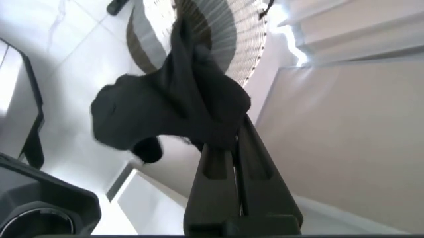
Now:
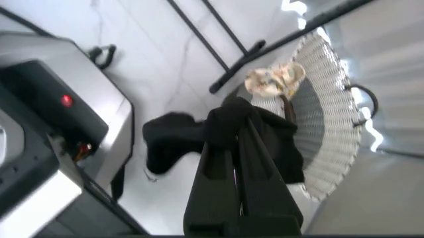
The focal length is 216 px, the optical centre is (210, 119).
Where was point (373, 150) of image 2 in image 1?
[297, 67]
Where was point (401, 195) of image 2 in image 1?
[318, 98]
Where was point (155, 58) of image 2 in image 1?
out of view
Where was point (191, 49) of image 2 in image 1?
out of view
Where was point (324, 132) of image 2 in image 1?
[237, 35]
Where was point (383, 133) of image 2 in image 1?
[305, 52]
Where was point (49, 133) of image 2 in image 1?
out of view
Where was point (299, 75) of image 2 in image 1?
out of view
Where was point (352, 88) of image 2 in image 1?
out of view
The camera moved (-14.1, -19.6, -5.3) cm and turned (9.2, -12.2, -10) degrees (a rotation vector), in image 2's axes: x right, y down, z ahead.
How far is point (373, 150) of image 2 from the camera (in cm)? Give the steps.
In image 1: (297, 67)
Lens distortion: small
Corrected for the turn = (297, 67) rotated by (-9.2, 12.2, 10) degrees = (359, 120)
Disparity in y = 120 - 150 = -30 px
Pixels from centre = 120 - 119 = 1 px
Depth = (focal length * move down - pixels from centre * move ahead) / disparity = (216 * (-19.6) - 1 * (-5.3)) / (-30) = (-4233.6 - (-5.3)) / (-30) = -4228.3 / (-30) = 140.9 cm
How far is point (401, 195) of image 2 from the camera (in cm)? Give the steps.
In image 1: (318, 98)
Lens distortion: too large to triangulate
Depth ≈ 106.0 cm
